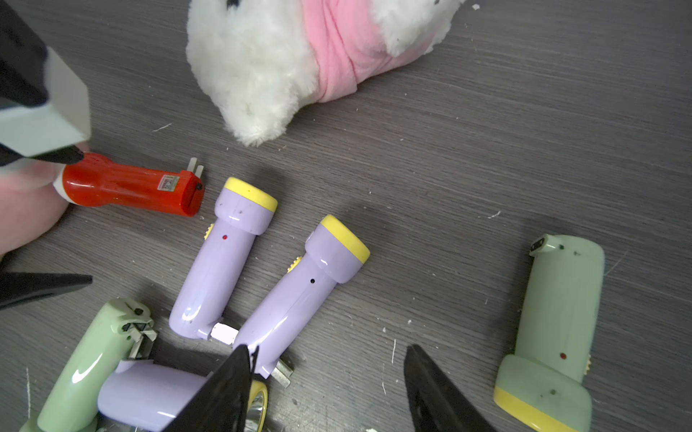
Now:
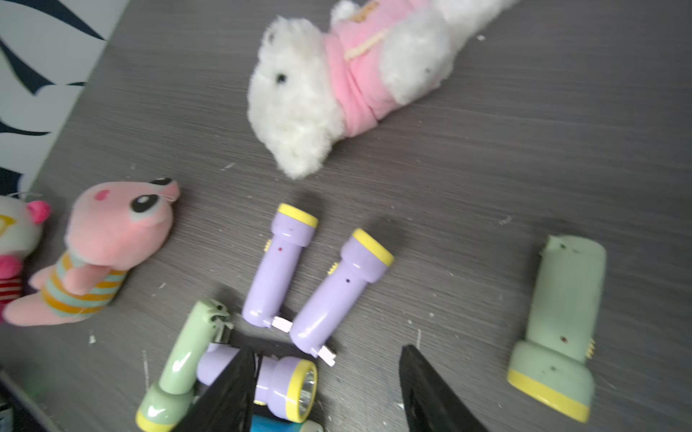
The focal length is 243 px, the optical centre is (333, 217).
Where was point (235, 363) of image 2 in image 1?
on the gripper
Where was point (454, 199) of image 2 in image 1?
[440, 187]
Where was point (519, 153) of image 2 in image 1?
[512, 140]
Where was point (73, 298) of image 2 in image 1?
out of view
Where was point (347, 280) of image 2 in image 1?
[312, 279]
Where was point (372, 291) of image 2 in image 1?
[341, 292]
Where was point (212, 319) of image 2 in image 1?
[124, 328]
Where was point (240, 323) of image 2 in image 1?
[168, 331]
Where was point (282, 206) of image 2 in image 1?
[231, 182]
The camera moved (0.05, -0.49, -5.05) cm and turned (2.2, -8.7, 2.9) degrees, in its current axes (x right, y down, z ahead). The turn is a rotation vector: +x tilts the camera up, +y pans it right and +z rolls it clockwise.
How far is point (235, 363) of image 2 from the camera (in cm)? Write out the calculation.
Same point in image 1: it moves with the camera, so can't triangulate
Estimated depth ≈ 8.2 cm
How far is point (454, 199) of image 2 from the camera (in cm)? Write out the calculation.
Same point in image 1: (440, 187)
Lens distortion: small
Corrected for the turn = (440, 187) rotated by (-2.2, 8.7, -2.9) degrees = (485, 188)
Parallax in x = 485 - 454 = 31 px
Pixels from centre = 485 - 333 = 152 px
Depth = (focal length * move right - pixels from centre * move ahead) / parallax = (243 * 0.05 - 152 * (-5.05)) / 31 = (12.15 - (-767.6)) / 31 = 779.75 / 31 = 25.2 cm
